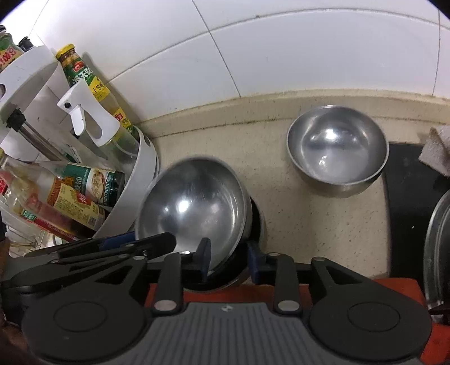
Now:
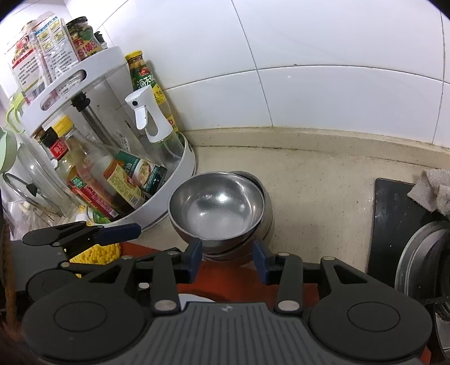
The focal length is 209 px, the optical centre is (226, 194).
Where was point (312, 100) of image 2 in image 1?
[285, 57]
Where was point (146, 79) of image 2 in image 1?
[82, 73]
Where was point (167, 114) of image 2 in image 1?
[113, 109]
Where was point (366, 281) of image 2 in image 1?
on the gripper
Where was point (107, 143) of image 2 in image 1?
[54, 159]
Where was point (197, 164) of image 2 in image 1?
[160, 158]
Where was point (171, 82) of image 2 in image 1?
[114, 71]
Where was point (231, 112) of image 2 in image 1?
[188, 89]
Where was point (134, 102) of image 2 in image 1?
[66, 105]
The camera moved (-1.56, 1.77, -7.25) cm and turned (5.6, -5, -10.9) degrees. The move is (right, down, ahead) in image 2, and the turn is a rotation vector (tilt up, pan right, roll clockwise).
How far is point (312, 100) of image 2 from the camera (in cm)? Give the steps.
Match in image 1: (285, 57)
Lens distortion: too large to triangulate
Depth ≈ 30.7 cm
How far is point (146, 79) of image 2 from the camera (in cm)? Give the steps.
Match in image 1: (82, 73)
Lens distortion: too large to triangulate
Depth ≈ 35.2 cm
